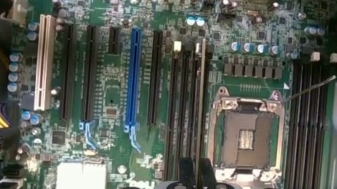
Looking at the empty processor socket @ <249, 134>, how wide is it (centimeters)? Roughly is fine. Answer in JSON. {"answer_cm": 5}
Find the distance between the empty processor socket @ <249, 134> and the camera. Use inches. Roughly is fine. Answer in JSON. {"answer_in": 11}
